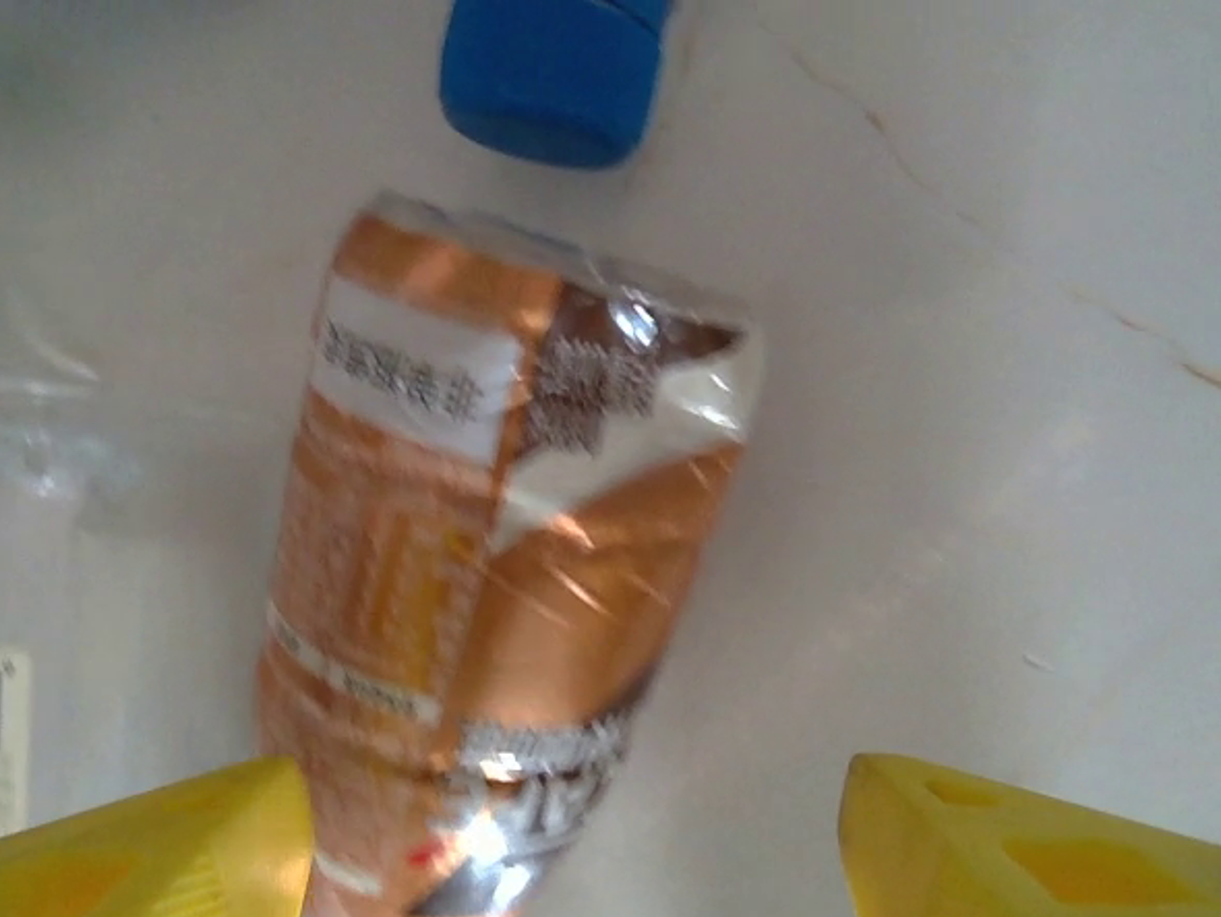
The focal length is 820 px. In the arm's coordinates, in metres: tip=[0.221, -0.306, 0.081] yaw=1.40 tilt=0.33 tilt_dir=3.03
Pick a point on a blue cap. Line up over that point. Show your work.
Blue cap: pixel (547, 81)
Spot straight below the gripper: (574, 762)
Offset right in the picture ≈ -0.003 m
Offset up in the picture ≈ 0.086 m
Picture right, in the arm's axes = (cos(yaw), sin(yaw)) = (cos(1.40), sin(1.40)) = (0.170, 0.985)
Picture up, in the arm's axes = (-sin(yaw), cos(yaw)) = (-0.985, 0.170)
Move = offset right × picture right + offset up × picture up = -0.003 × (0.170, 0.985) + 0.086 × (-0.985, 0.170) = (-0.085, 0.012) m
Target = tip + move = (0.221, -0.306) + (-0.085, 0.012) = (0.136, -0.294) m
Distance to move = √((-0.085)² + 0.012²) = 0.086 m
Lined up to begin with (within 0.02 m)? 0.086 ≥ 0.02, so no
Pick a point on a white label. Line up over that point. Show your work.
White label: pixel (427, 377)
Spot straight below the gripper: (574, 762)
Offset right in the picture ≈ -0.014 m
Offset up in the picture ≈ 0.048 m
Picture right, in the arm's axes = (cos(yaw), sin(yaw)) = (cos(1.40), sin(1.40)) = (0.170, 0.985)
Picture up, in the arm's axes = (-sin(yaw), cos(yaw)) = (-0.985, 0.170)
Move = offset right × picture right + offset up × picture up = -0.014 × (0.170, 0.985) + 0.048 × (-0.985, 0.170) = (-0.050, -0.006) m
Target = tip + move = (0.221, -0.306) + (-0.050, -0.006) = (0.171, -0.312) m
Distance to move = √((-0.050)² + (-0.006)²) = 0.050 m
Lined up to begin with (within 0.02 m)? 0.050 ≥ 0.02, so no
